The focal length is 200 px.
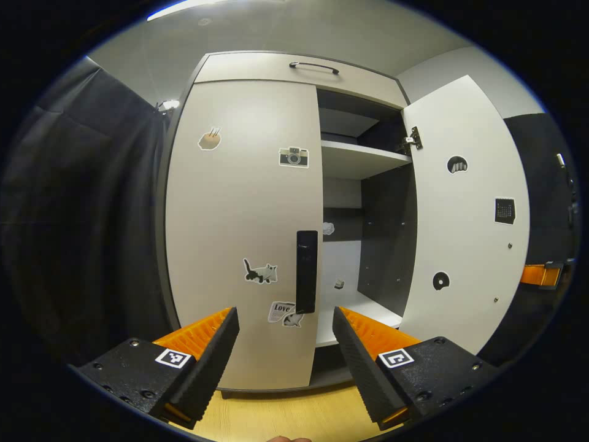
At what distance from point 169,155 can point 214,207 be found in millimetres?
130

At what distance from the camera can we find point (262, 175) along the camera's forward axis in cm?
28.9

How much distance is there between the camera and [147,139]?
73.5 cm

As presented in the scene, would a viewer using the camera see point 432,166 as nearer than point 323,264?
Yes

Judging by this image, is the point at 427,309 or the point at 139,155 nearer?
the point at 427,309

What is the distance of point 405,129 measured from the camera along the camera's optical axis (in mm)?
384

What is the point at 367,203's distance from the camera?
23.98 inches

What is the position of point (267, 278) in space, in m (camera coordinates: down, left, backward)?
(0.102, 0.042, -0.293)

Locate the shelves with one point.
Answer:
(363,161)

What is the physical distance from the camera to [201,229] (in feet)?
0.89

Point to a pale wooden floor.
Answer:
(286, 415)

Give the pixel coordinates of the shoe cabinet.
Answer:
[286, 68]

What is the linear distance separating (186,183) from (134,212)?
2.376 feet

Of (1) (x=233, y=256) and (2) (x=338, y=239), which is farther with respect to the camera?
(2) (x=338, y=239)

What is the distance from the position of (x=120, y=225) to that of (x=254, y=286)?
757 millimetres

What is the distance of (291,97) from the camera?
0.983ft

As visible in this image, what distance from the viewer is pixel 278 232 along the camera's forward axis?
0.966 feet

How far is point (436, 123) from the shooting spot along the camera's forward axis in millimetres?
280

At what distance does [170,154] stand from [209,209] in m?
0.13

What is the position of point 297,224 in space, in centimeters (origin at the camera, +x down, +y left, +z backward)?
(0.6, -0.4, -29.9)
